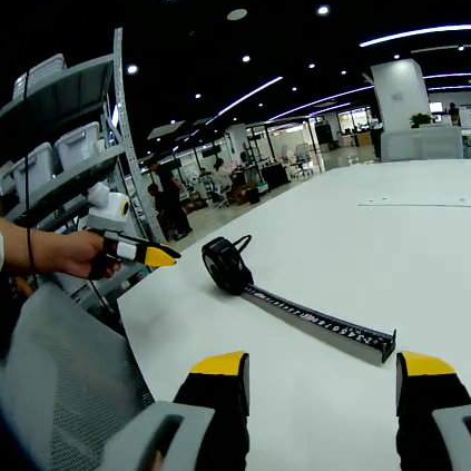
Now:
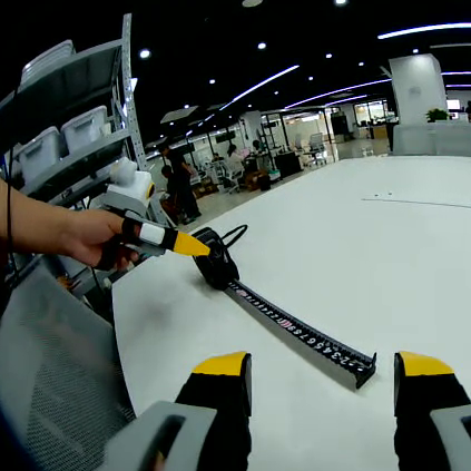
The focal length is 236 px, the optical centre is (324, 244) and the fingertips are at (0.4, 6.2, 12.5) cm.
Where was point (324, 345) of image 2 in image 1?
[348, 331]
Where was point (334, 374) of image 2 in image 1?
[358, 353]
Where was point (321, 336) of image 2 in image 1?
[343, 324]
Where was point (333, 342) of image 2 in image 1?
[355, 327]
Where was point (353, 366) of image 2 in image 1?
[377, 344]
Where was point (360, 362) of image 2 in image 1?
[383, 340]
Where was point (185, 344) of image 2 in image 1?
[208, 346]
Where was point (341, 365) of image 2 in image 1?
[366, 344]
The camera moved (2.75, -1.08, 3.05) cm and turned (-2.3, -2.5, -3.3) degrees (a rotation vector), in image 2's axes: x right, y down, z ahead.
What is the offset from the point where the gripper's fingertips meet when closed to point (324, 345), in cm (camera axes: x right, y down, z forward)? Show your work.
In image 1: (348, 331)
Lens distortion: small
Corrected for the turn = (348, 331) rotated by (2.3, 2.5, 3.3) degrees = (353, 322)
Shift in x = 353 - 324 = 29 px
Pixels from centre = 353 - 324 = 29 px
Depth = (focal length * move right - pixels from centre * move ahead) / shift = (236 * 2.75 - 29 * 3.05) / 29 = (649 - 88.45) / 29 = 560.55 / 29 = 19.3 cm
Right of the camera ~ 0.0 cm
Down from the camera ~ 8.9 cm
From the fingertips = (right, down, depth) - fingertips = (0.0, 8.9, 19.3) - (0.4, 6.2, 12.5) = (-0.4, 2.7, 6.8) cm
Between the fingers? no
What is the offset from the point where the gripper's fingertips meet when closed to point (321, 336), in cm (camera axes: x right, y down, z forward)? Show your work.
In image 1: (343, 324)
Lens distortion: small
Corrected for the turn = (343, 324) rotated by (2.3, 2.5, 3.3) degrees = (349, 315)
Shift in x = 349 - 321 = 28 px
Pixels from centre = 349 - 324 = 25 px
Depth = (focal length * move right - pixels from centre * move ahead) / shift = (236 * 2.75 - 25 * 3.05) / 28 = (649 - 76.25) / 28 = 572.75 / 28 = 20.5 cm
Right of the camera ~ -0.3 cm
Down from the camera ~ 8.5 cm
From the fingertips = (right, down, depth) - fingertips = (-0.3, 8.5, 20.5) - (0.4, 6.2, 12.5) = (-0.7, 2.3, 8.0) cm
Between the fingers? no
